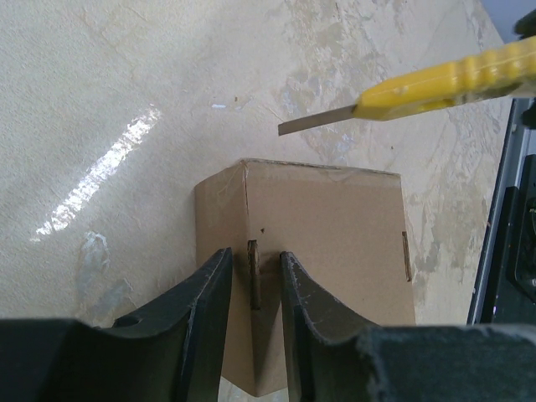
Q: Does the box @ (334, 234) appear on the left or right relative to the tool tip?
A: right
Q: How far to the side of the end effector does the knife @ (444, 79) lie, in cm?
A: right 4.8
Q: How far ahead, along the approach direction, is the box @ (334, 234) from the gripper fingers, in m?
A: 0.019
